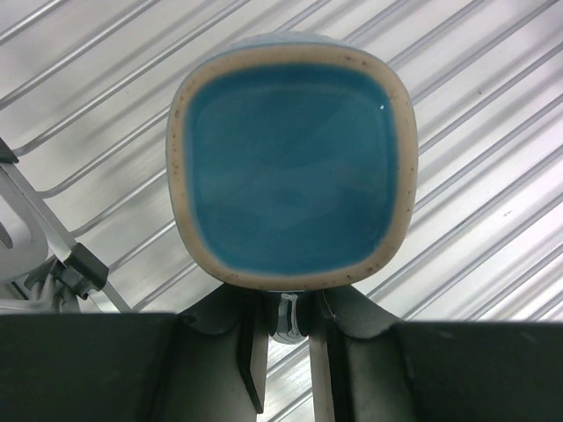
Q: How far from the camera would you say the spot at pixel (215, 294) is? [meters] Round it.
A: approx. 0.09 m
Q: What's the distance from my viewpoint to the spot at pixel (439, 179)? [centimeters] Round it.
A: approx. 23 cm
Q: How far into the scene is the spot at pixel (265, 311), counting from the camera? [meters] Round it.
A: approx. 0.10 m
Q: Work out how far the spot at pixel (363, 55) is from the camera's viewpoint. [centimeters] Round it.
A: approx. 7 cm
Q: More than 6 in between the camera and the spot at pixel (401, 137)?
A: no
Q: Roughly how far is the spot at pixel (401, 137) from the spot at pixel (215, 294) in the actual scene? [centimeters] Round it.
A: approx. 6 cm
